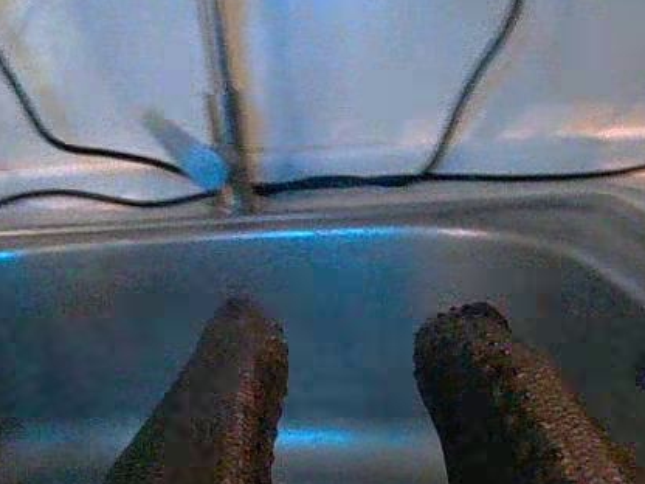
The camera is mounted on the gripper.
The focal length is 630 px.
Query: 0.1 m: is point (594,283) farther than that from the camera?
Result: yes
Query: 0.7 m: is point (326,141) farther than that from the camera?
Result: no
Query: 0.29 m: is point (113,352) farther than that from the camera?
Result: yes
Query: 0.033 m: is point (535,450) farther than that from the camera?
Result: yes
